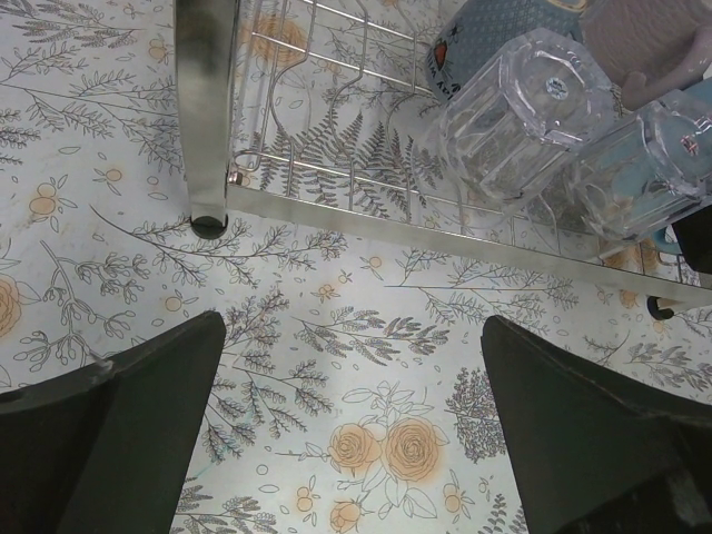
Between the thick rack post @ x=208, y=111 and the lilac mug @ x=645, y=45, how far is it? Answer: 329 mm.
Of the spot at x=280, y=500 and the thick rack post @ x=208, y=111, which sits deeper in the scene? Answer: The spot at x=280, y=500.
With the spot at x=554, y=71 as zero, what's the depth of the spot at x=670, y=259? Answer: 187 mm.
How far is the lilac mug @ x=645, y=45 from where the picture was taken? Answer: 317 mm.
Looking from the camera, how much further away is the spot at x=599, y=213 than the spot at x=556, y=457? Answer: 156 mm.
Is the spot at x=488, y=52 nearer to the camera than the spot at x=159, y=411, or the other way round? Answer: The spot at x=159, y=411.
